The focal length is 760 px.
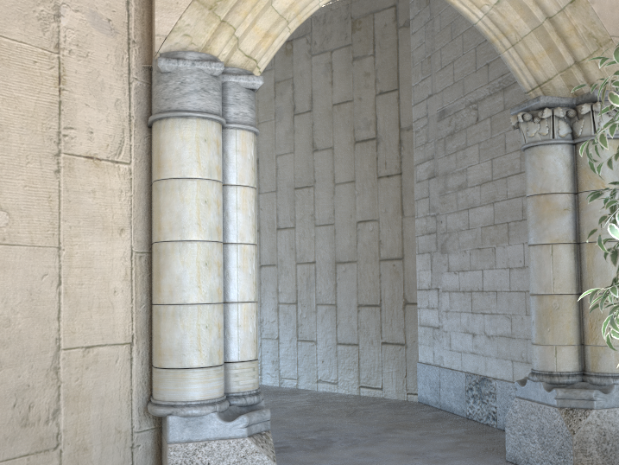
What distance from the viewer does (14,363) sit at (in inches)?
98.5

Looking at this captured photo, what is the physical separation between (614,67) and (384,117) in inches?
110

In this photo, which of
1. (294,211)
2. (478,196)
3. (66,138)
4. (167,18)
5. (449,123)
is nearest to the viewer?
(66,138)

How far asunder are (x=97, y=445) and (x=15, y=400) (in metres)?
0.39

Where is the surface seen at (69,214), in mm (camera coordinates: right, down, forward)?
(-834, -62, 2716)

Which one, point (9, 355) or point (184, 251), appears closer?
point (9, 355)

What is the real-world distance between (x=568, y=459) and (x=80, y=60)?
8.32 feet

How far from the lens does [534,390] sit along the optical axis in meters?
3.49

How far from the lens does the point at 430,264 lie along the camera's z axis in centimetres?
560

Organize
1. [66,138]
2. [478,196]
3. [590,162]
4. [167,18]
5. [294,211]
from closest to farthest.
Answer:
[590,162], [66,138], [167,18], [478,196], [294,211]

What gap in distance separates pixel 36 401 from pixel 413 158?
3.92 metres

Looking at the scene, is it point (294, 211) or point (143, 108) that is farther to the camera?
point (294, 211)

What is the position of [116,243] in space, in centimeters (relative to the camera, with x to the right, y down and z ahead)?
(-72, 4, 289)

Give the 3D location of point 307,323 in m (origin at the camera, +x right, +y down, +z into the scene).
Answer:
(-0.01, 0.80, 6.70)

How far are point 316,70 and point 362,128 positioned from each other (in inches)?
31.5

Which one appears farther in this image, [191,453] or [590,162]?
[191,453]

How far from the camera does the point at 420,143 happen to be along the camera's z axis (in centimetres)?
579

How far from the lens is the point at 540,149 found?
11.5 feet

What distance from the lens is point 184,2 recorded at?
9.72 ft

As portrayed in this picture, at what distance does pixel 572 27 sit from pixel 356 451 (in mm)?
2395

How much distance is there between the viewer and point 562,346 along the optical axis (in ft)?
11.2

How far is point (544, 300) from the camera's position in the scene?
346cm

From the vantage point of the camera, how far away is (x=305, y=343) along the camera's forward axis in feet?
22.0
